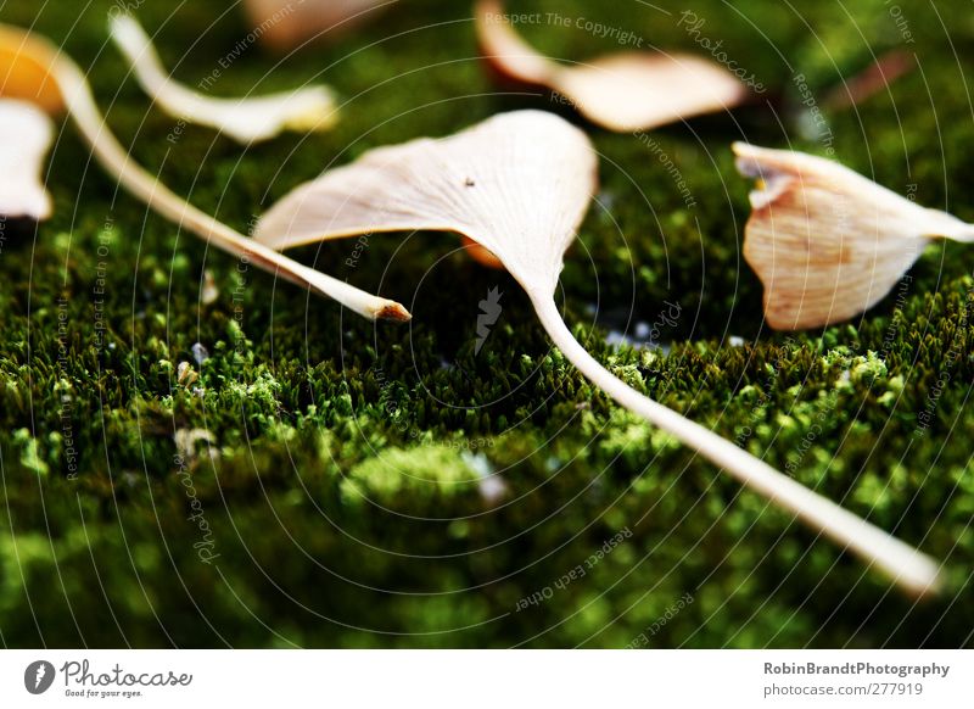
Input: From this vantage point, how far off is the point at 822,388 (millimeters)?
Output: 117 mm
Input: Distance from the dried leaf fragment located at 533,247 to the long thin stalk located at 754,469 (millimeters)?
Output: 30 mm
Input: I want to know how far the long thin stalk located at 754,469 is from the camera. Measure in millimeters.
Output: 105 mm
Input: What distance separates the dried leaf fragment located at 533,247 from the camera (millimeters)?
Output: 120 mm
